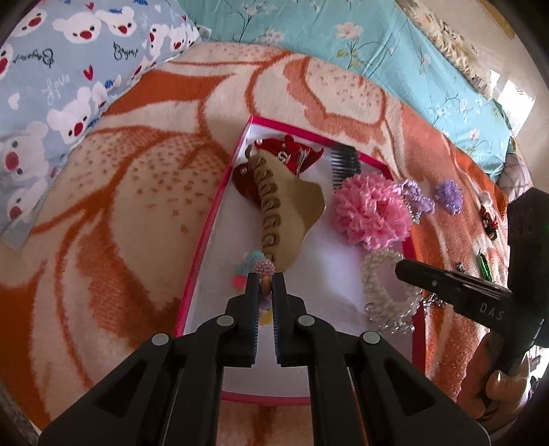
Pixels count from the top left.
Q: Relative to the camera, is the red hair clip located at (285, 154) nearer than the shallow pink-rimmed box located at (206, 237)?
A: no
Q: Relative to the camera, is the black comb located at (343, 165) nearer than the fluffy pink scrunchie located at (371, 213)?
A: no
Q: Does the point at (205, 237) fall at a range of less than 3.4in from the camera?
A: no
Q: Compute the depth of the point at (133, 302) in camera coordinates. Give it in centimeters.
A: 12.5cm
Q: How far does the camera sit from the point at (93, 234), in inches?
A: 5.6in
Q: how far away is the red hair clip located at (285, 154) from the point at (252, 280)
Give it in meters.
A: 0.164m
